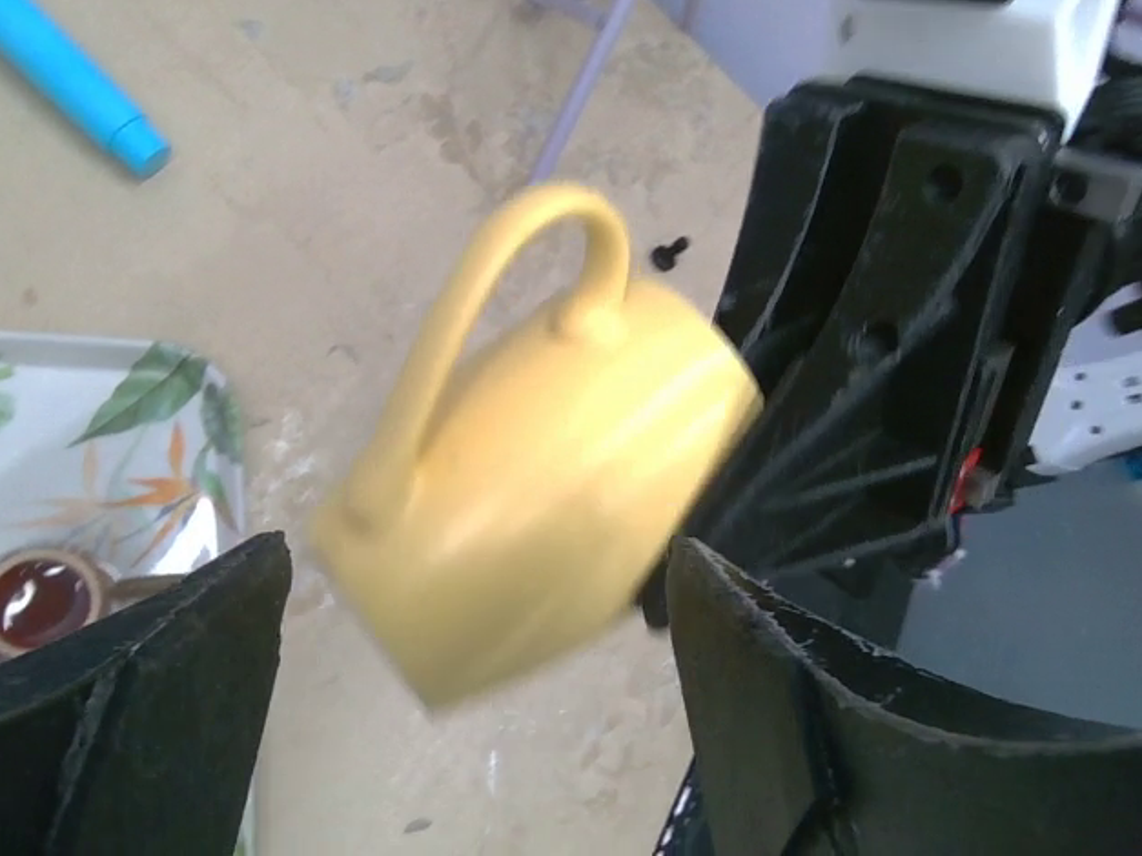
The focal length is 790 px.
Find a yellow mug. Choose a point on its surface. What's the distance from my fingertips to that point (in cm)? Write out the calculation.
Where the fingertips would meet: at (476, 554), depth ≈ 14.8 cm
Yellow mug: at (538, 512), depth ≈ 17.4 cm
Ahead = object depth − fingertip depth = 17.4 − 14.8 = 2.6 cm
Right of the fingertips ≈ 1.2 cm
Down from the fingertips ≈ -0.5 cm
Total distance = √(ahead² + right² + down²) = √(2.6² + 1.2² + (-0.5)²) = 2.9 cm
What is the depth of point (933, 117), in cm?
16.3
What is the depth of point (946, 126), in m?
0.16
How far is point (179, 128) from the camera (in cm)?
47.1
